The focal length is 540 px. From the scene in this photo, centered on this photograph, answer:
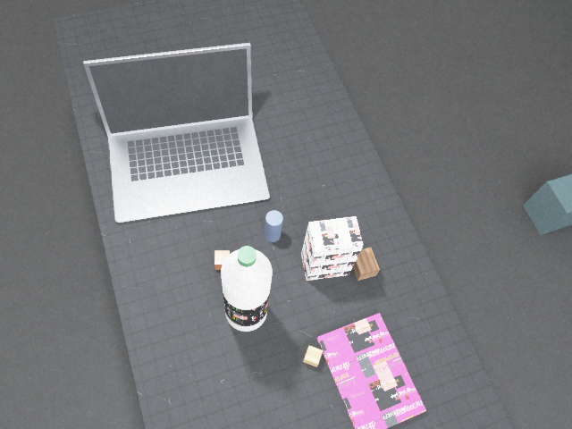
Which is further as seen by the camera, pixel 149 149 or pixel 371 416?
pixel 149 149

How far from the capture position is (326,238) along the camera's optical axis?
1035 millimetres

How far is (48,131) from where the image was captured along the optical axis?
235.1cm

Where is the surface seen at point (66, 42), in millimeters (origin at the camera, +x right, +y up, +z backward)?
(-580, 455, -1420)

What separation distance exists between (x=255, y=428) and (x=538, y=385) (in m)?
1.417

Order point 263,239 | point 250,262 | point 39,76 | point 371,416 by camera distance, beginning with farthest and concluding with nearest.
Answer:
point 39,76 > point 263,239 > point 371,416 > point 250,262

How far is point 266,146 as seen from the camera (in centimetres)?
131.8

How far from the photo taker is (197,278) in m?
1.154

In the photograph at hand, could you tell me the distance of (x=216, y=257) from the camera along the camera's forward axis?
114.5 centimetres

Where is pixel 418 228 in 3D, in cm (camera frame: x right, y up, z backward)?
(56.0, -5.8, -226.5)

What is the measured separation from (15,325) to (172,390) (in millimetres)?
1202

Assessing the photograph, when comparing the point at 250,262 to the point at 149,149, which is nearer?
the point at 250,262

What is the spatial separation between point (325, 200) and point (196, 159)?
1.054 feet

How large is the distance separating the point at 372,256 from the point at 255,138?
40.9 centimetres

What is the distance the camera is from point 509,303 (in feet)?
7.030

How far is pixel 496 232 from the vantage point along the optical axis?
228.1cm

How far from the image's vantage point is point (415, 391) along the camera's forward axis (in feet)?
3.494

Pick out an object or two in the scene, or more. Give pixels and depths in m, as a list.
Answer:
- cube (313, 356): 1.068 m
- laptop (180, 130): 1.306 m
- block (365, 264): 1.151 m
- box (331, 248): 1.027 m
